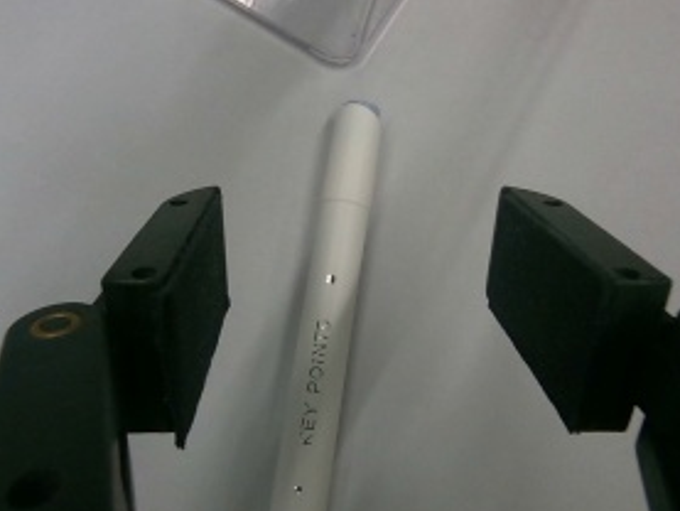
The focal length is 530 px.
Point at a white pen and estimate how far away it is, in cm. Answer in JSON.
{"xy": [312, 406], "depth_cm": 11.9}
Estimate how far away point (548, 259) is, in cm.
8.4
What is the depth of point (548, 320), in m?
0.08
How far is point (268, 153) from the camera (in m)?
0.14
